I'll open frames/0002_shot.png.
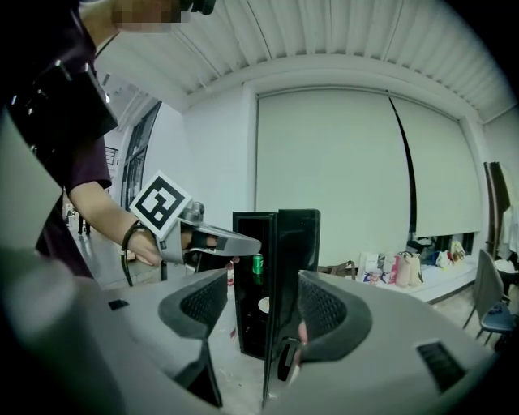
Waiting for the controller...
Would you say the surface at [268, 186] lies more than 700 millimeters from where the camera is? yes
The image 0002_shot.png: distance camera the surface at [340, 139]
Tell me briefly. 1017 millimeters, roughly.
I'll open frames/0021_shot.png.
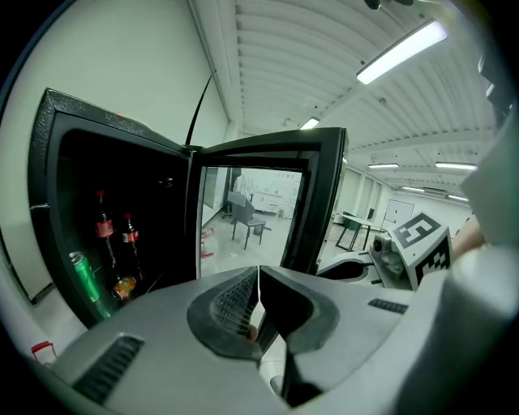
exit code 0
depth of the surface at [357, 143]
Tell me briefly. Roughly 2970 millimeters from the viewpoint.
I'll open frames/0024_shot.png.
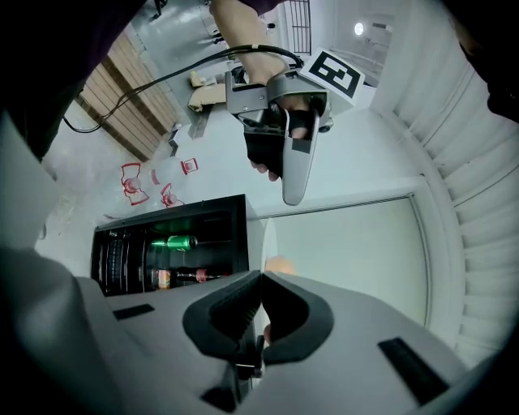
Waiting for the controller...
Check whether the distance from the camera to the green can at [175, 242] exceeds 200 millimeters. yes
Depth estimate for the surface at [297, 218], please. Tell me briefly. The camera is 890 millimeters from the surface at [297, 218].
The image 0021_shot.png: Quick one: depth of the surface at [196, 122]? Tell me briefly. Approximately 1432 millimeters.
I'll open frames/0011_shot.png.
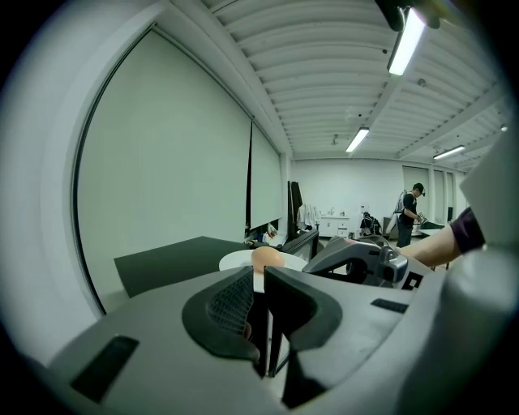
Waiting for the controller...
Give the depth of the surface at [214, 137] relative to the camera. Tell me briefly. It's about 1061 millimeters away.
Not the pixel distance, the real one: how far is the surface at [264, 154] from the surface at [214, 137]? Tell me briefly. That's roughly 1310 millimeters.
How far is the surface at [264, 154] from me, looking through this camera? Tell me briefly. I'd say 2215 millimeters.
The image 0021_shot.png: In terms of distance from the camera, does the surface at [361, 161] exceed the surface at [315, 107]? yes
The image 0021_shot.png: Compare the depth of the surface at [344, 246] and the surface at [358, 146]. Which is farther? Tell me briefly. Farther: the surface at [358, 146]
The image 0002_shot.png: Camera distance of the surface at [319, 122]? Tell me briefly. Roughly 1078 millimeters.
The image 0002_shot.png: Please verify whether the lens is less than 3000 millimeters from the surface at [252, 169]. yes
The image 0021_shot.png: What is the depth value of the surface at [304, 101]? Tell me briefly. 1990 millimeters or so.
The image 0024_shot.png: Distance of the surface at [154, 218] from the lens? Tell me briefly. The camera is 304 millimeters from the surface at [154, 218].
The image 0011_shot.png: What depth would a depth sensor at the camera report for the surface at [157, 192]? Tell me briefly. Somewhere near 608 millimeters.
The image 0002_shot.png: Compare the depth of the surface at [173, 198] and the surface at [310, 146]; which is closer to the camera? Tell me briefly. The surface at [173, 198] is closer to the camera.
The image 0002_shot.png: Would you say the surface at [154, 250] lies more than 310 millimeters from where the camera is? no
